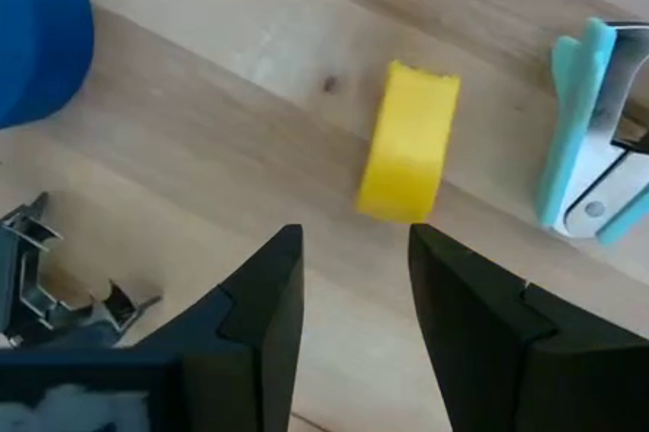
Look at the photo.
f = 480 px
From the wrist camera's view, on which side of the gripper, left or right, could another object sit without sharing the teal staple remover located at (610, 178)'s side?
=> left
Which half, bottom or top, does the teal staple remover located at (610, 178) occupy after the frame is given a three-quarter turn anticlockwise?
=> bottom
